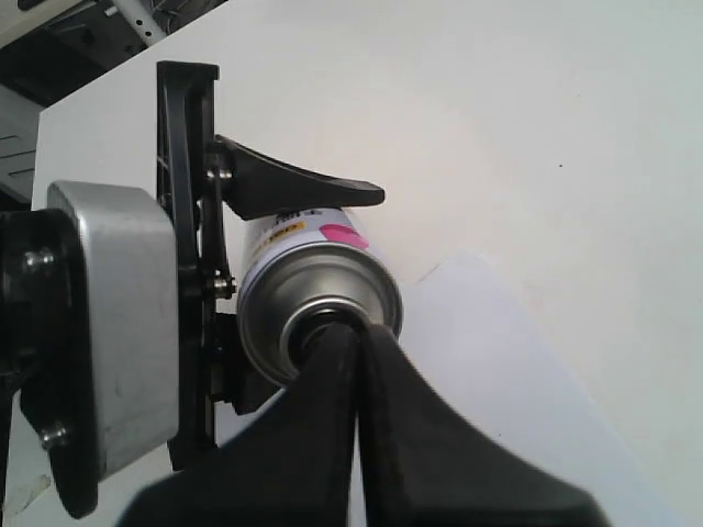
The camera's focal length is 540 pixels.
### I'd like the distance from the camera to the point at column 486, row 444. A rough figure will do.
3 inches

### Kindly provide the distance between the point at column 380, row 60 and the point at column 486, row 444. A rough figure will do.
20 inches

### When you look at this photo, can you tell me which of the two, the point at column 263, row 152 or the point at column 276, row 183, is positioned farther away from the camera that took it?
the point at column 263, row 152

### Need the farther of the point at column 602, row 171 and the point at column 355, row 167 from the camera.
the point at column 355, row 167

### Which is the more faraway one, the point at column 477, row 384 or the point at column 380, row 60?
the point at column 380, row 60

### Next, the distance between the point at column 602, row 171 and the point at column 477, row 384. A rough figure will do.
7 inches

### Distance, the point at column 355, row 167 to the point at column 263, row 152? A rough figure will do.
4 inches

